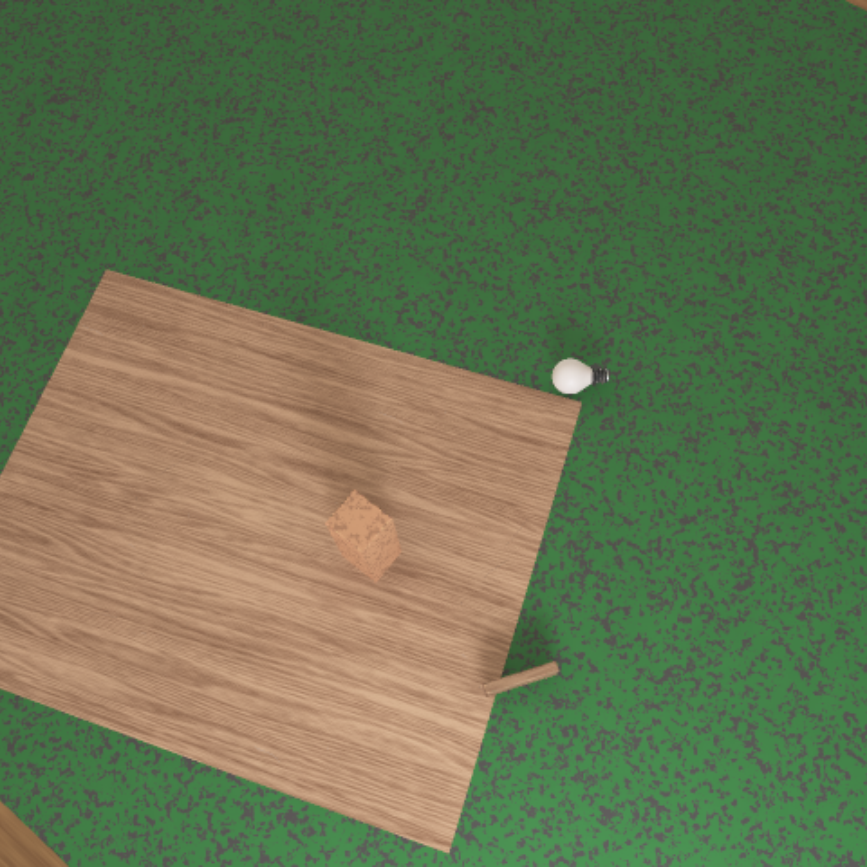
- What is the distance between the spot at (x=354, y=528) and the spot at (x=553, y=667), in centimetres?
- approx. 19.0 cm
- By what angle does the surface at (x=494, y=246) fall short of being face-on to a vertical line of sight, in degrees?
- approx. 0°
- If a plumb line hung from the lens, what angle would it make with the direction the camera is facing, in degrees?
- approx. 21°
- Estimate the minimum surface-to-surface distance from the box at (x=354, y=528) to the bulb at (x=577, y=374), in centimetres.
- approx. 19.6 cm
